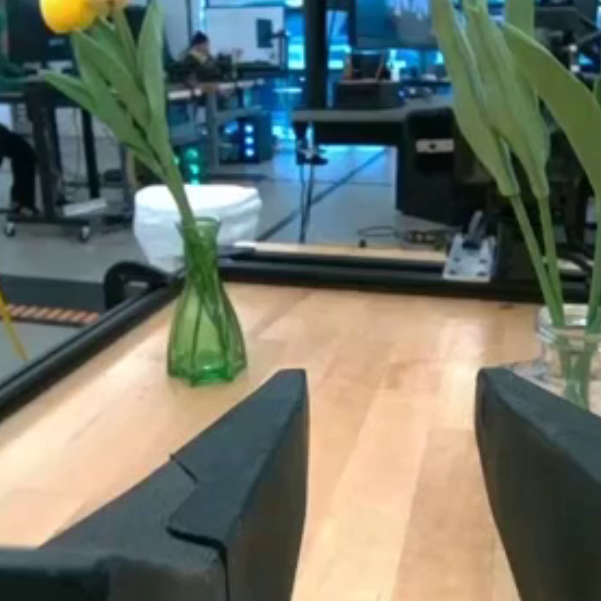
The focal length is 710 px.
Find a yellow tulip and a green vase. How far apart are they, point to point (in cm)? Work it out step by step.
Yellow tulip: pixel (66, 3), depth ≈ 46.0 cm
Green vase: pixel (205, 335), depth ≈ 55.9 cm
Difference in the image plane ≈ 23.7 cm
Depth difference = 55.9 − 46.0 = 9.9 cm
Total distance = √(difference in the image plane² + depth difference²) = √(23.7² + 9.9²) = 25.7 cm
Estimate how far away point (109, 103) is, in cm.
48.8
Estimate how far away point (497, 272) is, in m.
0.753
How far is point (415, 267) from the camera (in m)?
0.807
